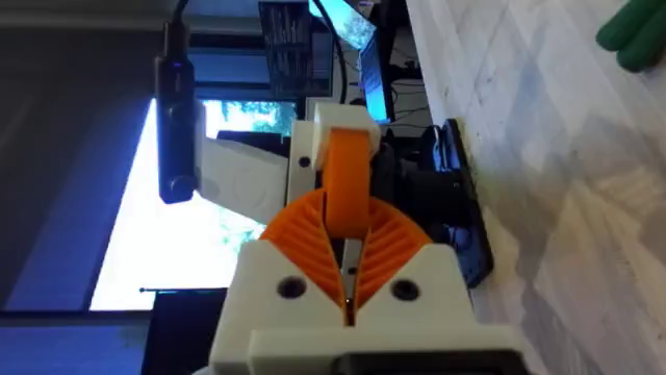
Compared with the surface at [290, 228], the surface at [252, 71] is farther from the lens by 356.0 cm.
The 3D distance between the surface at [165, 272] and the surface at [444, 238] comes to 255.6 cm.
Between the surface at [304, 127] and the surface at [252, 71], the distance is 366.6 cm.
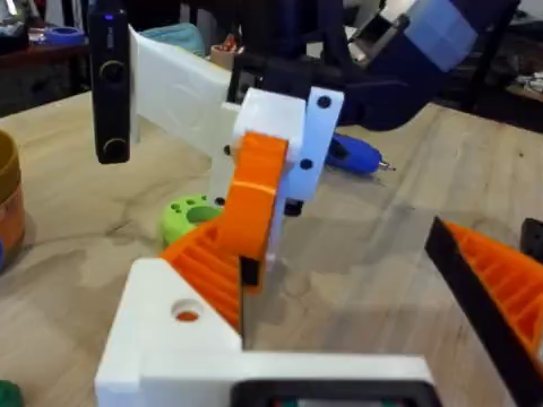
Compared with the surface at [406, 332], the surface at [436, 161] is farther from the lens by 29.6 cm.
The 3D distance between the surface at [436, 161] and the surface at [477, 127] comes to 22.1 cm.
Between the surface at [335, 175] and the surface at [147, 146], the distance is 26.5 cm.
